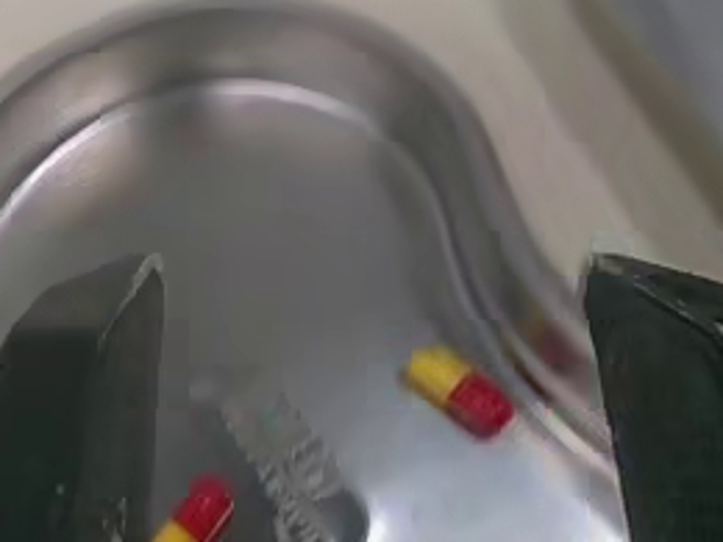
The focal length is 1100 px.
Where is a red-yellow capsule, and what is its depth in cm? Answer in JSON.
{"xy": [474, 401], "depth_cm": 18.8}
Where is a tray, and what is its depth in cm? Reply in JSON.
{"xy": [312, 184], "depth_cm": 21.6}
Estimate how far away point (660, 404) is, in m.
0.086
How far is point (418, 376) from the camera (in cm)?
19.3
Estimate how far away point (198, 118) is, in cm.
22.4
